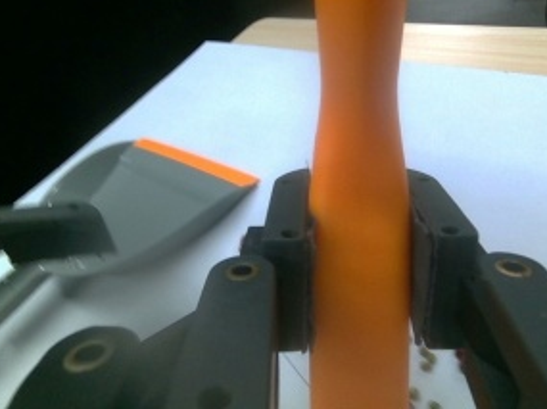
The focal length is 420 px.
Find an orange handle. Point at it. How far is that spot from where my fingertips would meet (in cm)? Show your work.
Where the fingertips would meet: at (347, 202), depth: about 11.2 cm
Orange handle: at (357, 192), depth: about 8.2 cm
Ahead = object depth - fingertip depth = 8.2 - 11.2 = -3.0 cm
Right of the fingertips: about 0.0 cm
Down from the fingertips: about -0.4 cm
Straight-line distance = sqrt(ahead^2 + right^2 + down^2) = sqrt((-3.0)^2 + 0.0^2 + (-0.4)^2) = 3.0 cm
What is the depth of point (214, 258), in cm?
30.2
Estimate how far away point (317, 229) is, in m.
0.08
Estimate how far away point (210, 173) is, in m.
0.36
